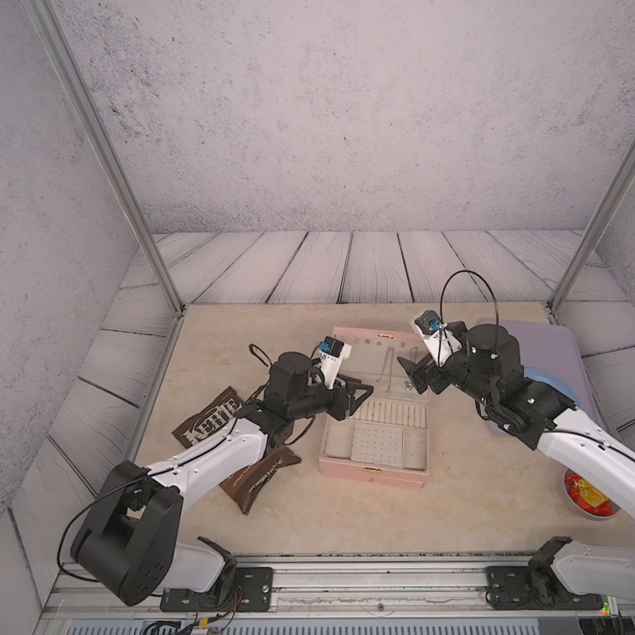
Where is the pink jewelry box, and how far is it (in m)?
(384, 438), 0.873 m
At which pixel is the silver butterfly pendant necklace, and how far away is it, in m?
(390, 354), 0.875 m
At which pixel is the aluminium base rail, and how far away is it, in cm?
(305, 589), 75.7 cm
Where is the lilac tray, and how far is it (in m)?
(542, 345), 1.125 m
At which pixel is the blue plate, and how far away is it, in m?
(556, 384), 1.018 m
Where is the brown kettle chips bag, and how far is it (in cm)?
(244, 488), 83.7 cm
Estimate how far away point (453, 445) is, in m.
0.935
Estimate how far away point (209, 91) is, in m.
0.824
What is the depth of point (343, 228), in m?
1.075
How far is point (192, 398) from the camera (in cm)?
102.2
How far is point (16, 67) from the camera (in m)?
0.667
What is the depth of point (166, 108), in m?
0.847
